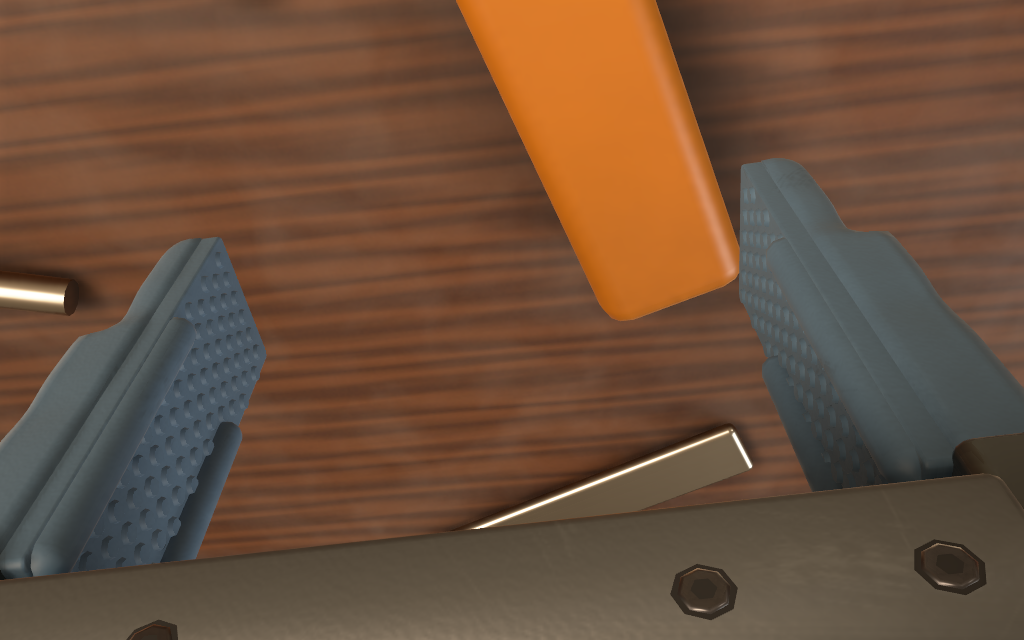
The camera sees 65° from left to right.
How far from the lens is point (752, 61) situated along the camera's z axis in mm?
300

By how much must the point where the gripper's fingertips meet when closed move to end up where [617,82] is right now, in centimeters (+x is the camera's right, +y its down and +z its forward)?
(3.7, -6.3, 9.5)

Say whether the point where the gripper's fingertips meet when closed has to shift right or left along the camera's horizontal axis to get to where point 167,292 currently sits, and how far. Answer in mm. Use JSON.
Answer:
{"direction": "left", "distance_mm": 52}

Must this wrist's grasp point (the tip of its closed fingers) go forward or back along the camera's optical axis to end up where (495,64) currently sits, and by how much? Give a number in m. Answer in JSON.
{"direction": "forward", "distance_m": 0.094}

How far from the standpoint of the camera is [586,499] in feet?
1.370

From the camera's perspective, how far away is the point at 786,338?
125 mm

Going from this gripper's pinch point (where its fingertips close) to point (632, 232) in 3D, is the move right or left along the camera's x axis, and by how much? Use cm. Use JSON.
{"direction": "right", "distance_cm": 4.6}

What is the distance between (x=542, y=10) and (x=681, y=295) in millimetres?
113

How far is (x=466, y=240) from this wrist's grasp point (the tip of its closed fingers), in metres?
0.189

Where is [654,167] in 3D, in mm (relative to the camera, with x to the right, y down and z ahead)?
(47, -50, 264)

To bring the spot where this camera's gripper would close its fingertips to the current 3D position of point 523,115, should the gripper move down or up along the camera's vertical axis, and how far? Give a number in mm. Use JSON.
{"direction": "up", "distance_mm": 54}

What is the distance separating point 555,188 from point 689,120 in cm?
4.8

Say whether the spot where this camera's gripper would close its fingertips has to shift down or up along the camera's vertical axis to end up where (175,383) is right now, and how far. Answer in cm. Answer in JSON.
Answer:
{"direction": "down", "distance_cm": 2.0}

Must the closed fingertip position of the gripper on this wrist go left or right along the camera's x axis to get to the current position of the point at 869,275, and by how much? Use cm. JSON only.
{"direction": "right", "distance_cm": 5.2}

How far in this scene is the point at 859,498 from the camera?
2.56 inches

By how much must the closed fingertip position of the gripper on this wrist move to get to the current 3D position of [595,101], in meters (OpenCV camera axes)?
(0.031, -0.058, 0.098)

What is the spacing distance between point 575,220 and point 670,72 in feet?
0.187

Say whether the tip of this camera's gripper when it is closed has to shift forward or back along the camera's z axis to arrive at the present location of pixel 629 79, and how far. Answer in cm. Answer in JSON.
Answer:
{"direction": "forward", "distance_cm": 9.4}

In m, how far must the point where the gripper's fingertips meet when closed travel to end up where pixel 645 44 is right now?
0.123

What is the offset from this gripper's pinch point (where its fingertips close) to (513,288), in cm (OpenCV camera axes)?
(0.5, -0.3, 20.1)
